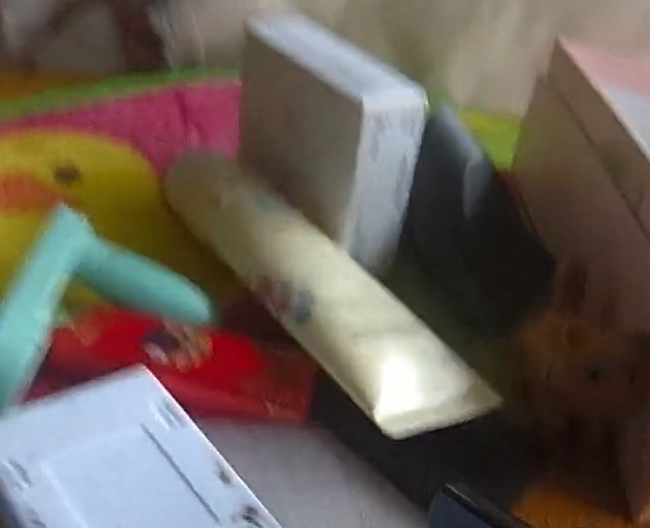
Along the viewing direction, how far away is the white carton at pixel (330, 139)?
I'd estimate 8.7 in.
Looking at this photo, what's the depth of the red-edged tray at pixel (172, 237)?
I don't see any red-edged tray in this image.
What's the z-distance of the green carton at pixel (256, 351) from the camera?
I'd need a view that shows the green carton, and this one doesn't.
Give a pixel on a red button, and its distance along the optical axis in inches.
I can't find the red button in this picture.
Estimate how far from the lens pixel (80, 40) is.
Depth: 15.1 in.
